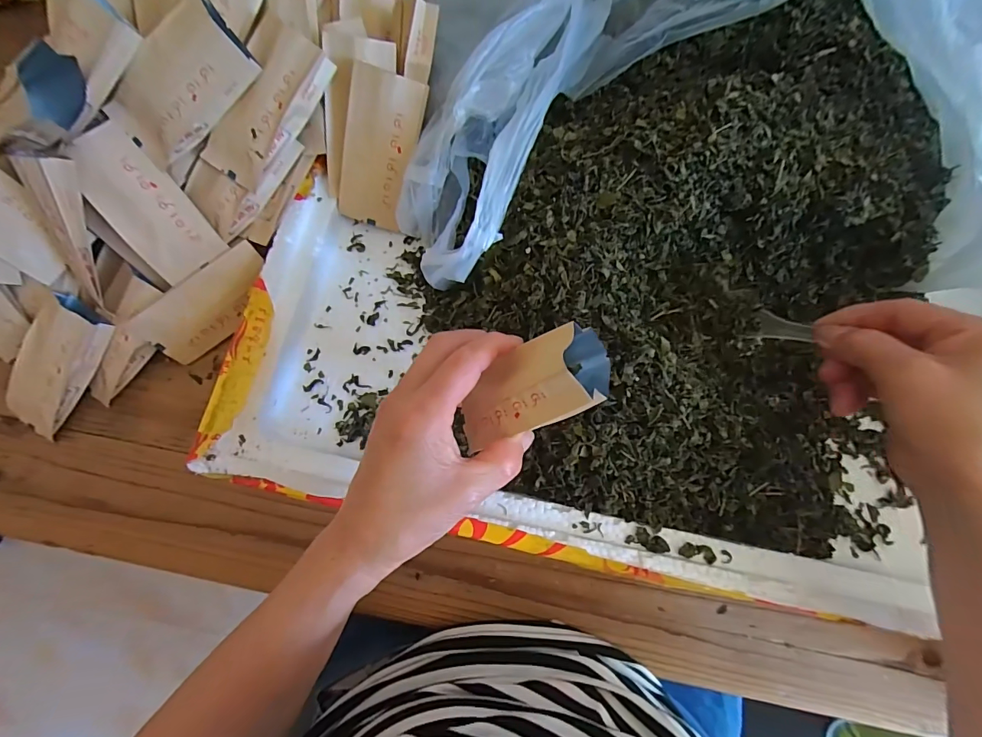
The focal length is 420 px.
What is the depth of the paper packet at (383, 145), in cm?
32.8
